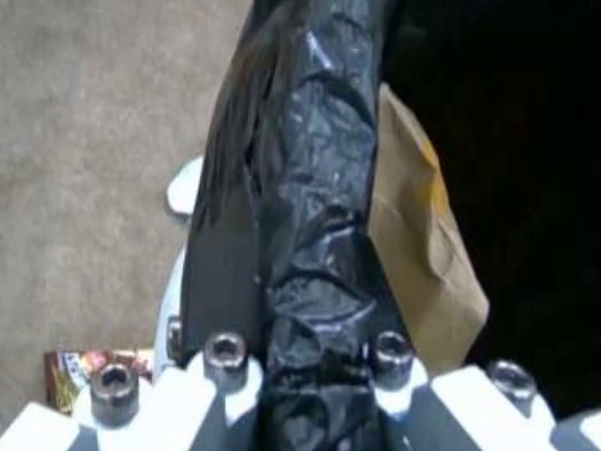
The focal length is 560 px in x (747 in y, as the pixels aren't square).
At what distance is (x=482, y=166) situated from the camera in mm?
251

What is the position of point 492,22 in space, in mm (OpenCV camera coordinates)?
(70, -56, 215)

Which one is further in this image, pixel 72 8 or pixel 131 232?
pixel 72 8

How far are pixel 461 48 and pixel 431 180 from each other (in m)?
0.044

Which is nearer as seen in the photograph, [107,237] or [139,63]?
[107,237]

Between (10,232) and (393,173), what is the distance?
63.3 centimetres

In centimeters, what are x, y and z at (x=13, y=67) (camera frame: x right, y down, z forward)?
(-45.1, -18.7, 81.1)

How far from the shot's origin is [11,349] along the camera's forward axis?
613 mm

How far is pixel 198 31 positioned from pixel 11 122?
0.401 meters

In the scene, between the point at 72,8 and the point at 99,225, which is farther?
the point at 72,8

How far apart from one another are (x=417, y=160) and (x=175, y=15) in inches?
36.50

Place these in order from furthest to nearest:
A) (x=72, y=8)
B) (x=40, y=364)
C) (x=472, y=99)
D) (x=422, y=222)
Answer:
1. (x=72, y=8)
2. (x=40, y=364)
3. (x=472, y=99)
4. (x=422, y=222)

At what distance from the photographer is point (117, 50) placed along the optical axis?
92.8 cm

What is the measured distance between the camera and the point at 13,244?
677 mm

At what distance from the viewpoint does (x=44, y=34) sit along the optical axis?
0.872 meters

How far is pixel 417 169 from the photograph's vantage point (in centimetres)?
20.7

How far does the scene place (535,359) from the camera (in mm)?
259

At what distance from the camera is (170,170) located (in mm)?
853

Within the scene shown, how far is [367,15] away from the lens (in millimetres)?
115

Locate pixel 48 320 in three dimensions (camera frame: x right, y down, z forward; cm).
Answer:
(-31.3, 9.0, 65.0)

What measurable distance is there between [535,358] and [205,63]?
2.772 ft

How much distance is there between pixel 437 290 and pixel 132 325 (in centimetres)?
56.3

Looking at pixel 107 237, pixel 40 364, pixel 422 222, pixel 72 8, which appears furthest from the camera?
pixel 72 8
